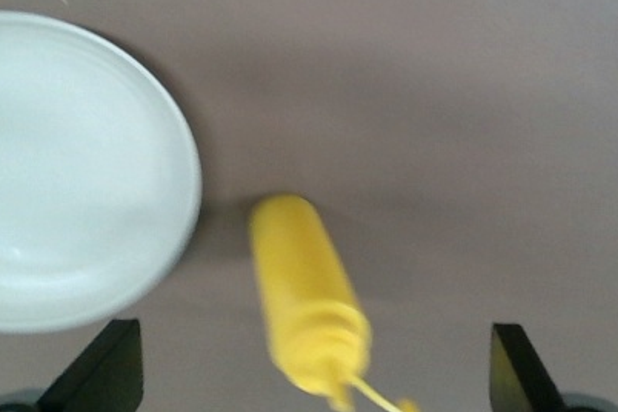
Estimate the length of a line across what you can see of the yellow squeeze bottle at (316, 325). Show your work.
Actual size: about 5.0 cm
Edge pixels: (269, 350), (358, 305)
Size in the image = sqrt((358 - 269)^2 + (350 - 305)^2) = 100 px
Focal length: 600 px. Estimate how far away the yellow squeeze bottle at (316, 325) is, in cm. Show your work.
Depth = focal length * actual size / size in the image = 600 * 5.0 / 100 = 30.0 cm
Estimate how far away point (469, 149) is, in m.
0.442
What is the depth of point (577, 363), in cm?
53.5
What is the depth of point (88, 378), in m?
0.120
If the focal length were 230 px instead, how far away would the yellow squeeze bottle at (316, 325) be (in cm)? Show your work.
Depth = focal length * actual size / size in the image = 230 * 5.0 / 100 = 11.5 cm
